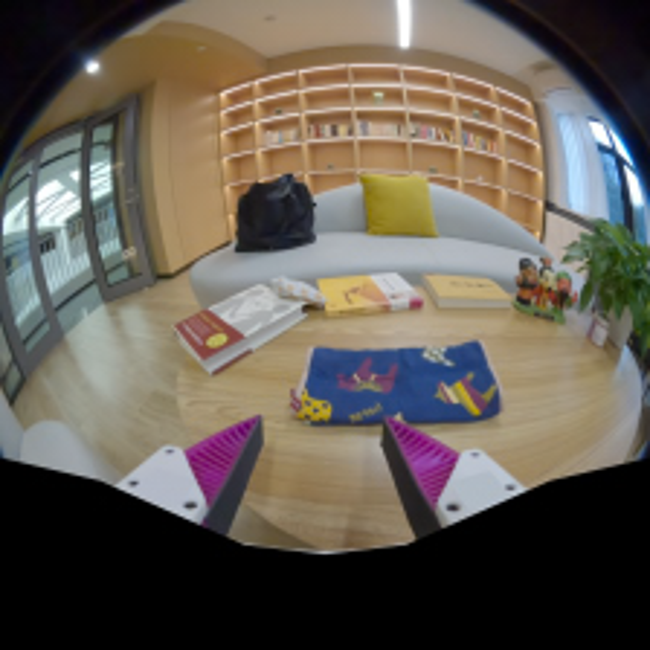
> What's the distance from my viewpoint to the spot at (297, 140)? Tell me briefly.
The camera is 2301 mm from the spot at (297, 140).
> The spot at (375, 338): less than 800 mm from camera?
Yes.
> Which one is deeper in the image, the spot at (509, 335) or the spot at (248, 393)? Tell me briefly.
The spot at (509, 335) is deeper.
> Which is closer to the camera if you compare the spot at (335, 369) and the spot at (439, 297)? Tell me briefly.
The spot at (335, 369) is nearer the lens.
> What's the camera depth reading for the spot at (311, 114)? Tell me briefly.
It's roughly 2012 mm from the lens.
